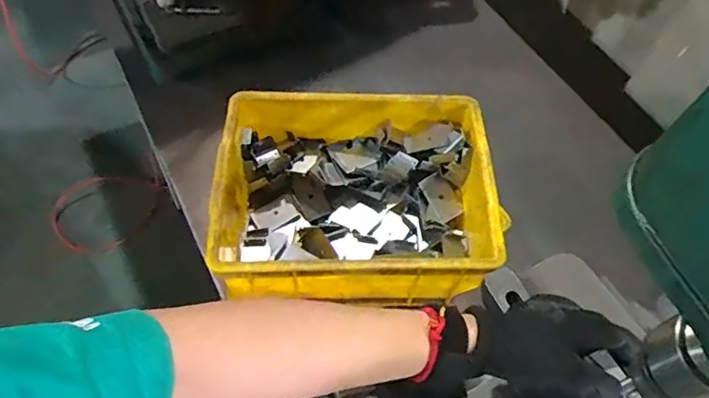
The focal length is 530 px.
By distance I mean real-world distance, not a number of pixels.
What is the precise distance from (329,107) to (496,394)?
41.1 centimetres

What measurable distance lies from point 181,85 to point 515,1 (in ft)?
3.259

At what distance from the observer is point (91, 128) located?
1811 millimetres

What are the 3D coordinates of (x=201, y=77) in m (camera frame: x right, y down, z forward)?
(-0.292, -0.232, 1.017)

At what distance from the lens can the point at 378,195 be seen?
74.0 centimetres

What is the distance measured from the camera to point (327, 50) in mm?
1078

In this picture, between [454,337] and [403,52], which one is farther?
[403,52]

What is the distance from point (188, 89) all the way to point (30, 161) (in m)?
0.937

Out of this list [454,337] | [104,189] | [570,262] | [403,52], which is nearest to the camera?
[454,337]

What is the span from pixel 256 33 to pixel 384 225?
1.731 ft

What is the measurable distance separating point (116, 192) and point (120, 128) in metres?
0.287

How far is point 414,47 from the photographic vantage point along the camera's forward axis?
1.160m

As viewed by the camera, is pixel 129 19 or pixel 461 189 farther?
pixel 129 19

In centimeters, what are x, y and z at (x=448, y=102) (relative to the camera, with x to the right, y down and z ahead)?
(12.7, -13.0, 72.2)

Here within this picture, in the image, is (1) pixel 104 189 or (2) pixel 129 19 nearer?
(2) pixel 129 19

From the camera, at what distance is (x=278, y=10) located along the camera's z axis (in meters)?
1.053

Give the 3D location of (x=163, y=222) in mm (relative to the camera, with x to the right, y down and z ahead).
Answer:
(-584, 73, 1637)

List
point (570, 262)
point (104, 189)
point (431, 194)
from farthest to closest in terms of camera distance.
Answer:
point (104, 189)
point (431, 194)
point (570, 262)

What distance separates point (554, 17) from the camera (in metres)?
1.435

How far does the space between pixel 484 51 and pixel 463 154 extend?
615 mm

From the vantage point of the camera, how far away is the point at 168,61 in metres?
0.998

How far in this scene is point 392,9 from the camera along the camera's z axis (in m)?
1.139

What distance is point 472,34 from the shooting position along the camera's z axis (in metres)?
1.198
